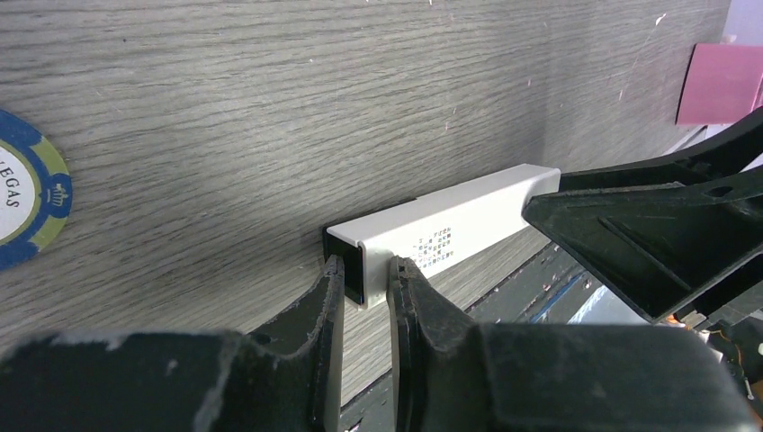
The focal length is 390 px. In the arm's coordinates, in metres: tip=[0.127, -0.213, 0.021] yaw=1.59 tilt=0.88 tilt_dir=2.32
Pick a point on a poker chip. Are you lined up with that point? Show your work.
Poker chip: pixel (35, 180)
Where the gripper would land if lowered straight down: (342, 249)
Offset right in the image ≈ -0.089 m
Offset up in the image ≈ 0.045 m
Image right, in the arm's axes = (cos(yaw), sin(yaw)) = (cos(1.59), sin(1.59)) = (-0.019, 1.000)
Image up, in the arm's axes = (-sin(yaw), cos(yaw)) = (-1.000, -0.019)
Move = offset right * image right + offset up * image up = -0.089 * (-0.019, 1.000) + 0.045 * (-1.000, -0.019) = (-0.043, -0.090) m
Goal = tip + move = (0.127, -0.213) + (-0.043, -0.090) = (0.084, -0.303) m
Distance to move = sqrt((-0.043)^2 + (-0.090)^2) = 0.100 m
Lined up (within 0.02 m)? 0.100 >= 0.02, so no
